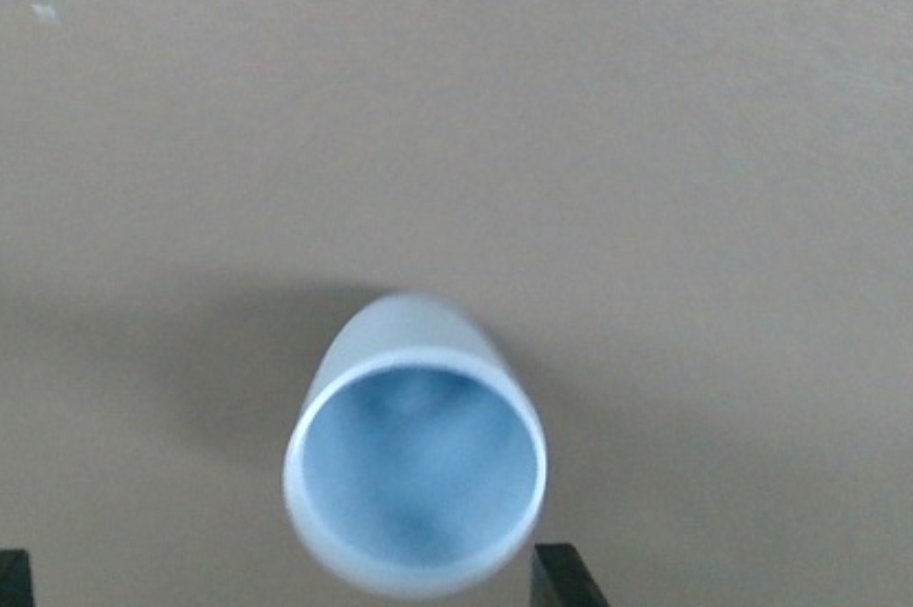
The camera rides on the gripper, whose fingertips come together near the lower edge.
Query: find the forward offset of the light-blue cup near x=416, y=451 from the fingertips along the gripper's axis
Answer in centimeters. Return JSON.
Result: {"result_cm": 17.1}
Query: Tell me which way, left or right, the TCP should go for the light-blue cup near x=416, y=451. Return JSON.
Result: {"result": "right"}
